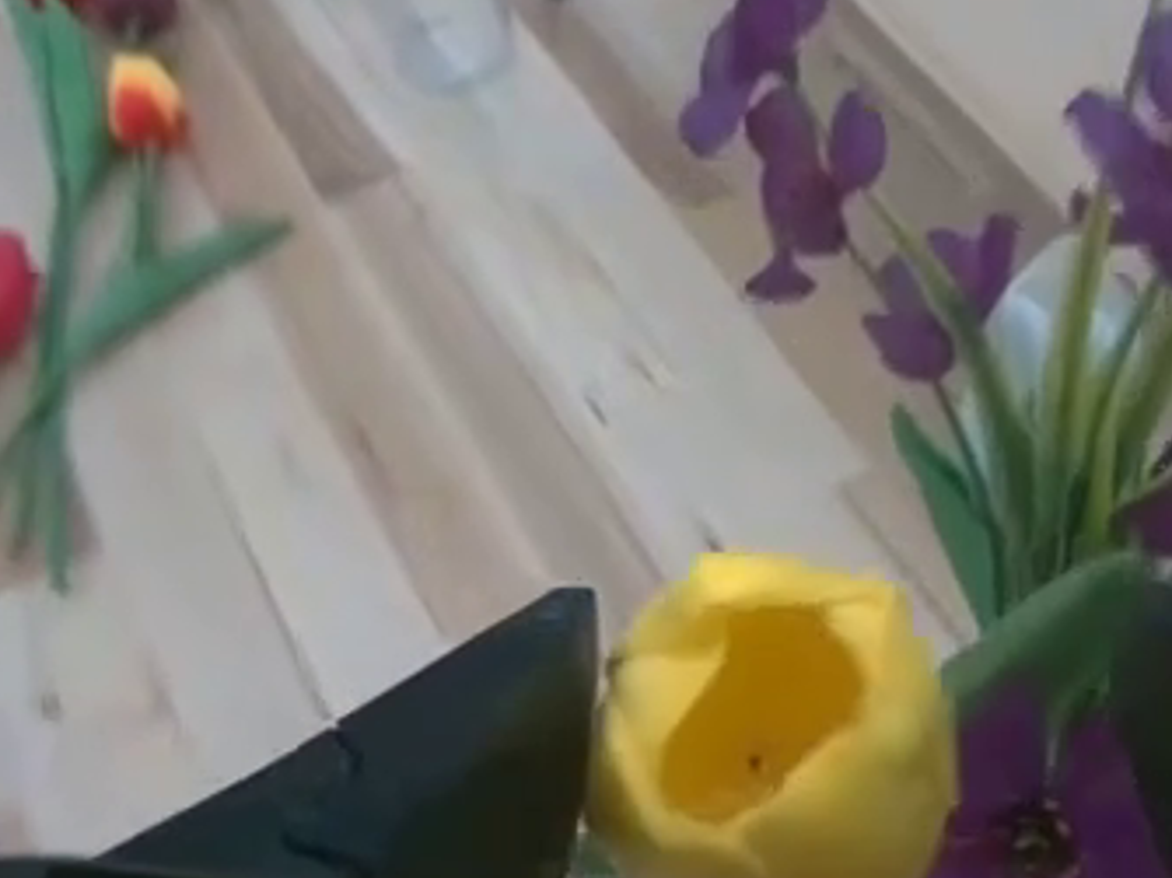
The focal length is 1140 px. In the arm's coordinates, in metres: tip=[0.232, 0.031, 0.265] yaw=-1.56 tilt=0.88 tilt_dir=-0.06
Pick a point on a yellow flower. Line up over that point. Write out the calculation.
Yellow flower: pixel (767, 743)
Spot straight below the gripper: (857, 624)
Gap right in the picture ≈ -0.008 m
Gap up in the picture ≈ -0.012 m
Picture right, in the arm's axes = (cos(yaw), sin(yaw)) = (cos(-1.56), sin(-1.56)) = (0.011, -1.000)
Picture up, in the arm's axes = (-sin(yaw), cos(yaw)) = (1.000, 0.011)
Move = gap right × picture right + gap up × picture up = -0.008 × (0.011, -1.000) + (-0.012) × (1.000, 0.011) = (-0.012, 0.008) m
Target = tip + move = (0.232, 0.031) + (-0.012, 0.008) = (0.220, 0.039) m
Length of the move = √((-0.012)² + 0.008²) = 0.014 m
Lined up already (within 0.02 m)? 0.014 < 0.02, so yes
